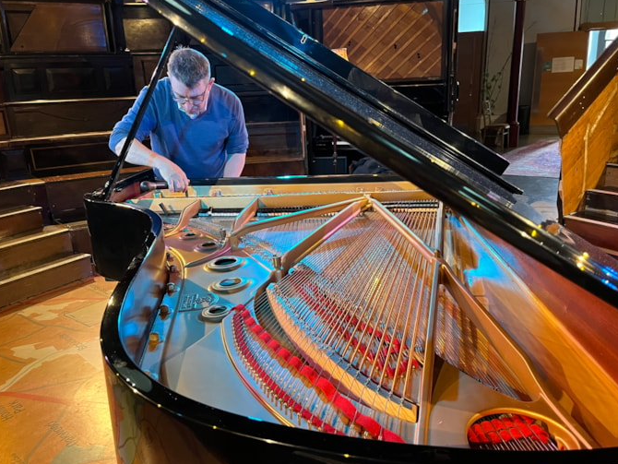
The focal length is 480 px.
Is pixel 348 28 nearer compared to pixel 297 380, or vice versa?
pixel 297 380

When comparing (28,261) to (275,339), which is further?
(28,261)

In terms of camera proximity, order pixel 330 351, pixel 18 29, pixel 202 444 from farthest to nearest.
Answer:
pixel 18 29
pixel 330 351
pixel 202 444

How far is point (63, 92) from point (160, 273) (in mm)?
4252

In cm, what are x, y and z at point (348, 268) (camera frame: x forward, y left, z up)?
(188, -15, -14)

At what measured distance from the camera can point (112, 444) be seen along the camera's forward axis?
2174mm

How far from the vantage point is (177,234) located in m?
2.34

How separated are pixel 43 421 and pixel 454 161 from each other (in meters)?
2.29

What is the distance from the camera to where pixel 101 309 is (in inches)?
142

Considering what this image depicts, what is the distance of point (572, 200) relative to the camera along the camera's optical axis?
431 cm

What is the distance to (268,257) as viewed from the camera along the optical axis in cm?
202

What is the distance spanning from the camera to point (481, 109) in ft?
36.1

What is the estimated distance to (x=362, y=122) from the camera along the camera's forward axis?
100 cm

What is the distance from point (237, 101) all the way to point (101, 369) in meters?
1.94

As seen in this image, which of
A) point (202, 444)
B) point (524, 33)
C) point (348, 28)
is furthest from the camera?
point (524, 33)

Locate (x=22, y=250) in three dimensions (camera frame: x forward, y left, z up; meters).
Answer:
(3.93, 2.34, -0.15)

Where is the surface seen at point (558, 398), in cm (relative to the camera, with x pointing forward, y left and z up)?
(110, -57, -38)

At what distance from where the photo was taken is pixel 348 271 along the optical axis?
1852 mm

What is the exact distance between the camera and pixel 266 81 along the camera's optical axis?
3.52ft

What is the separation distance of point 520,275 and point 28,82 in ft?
16.6

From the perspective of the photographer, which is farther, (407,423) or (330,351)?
(330,351)

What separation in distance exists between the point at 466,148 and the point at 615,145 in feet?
11.9

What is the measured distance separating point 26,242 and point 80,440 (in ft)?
7.61
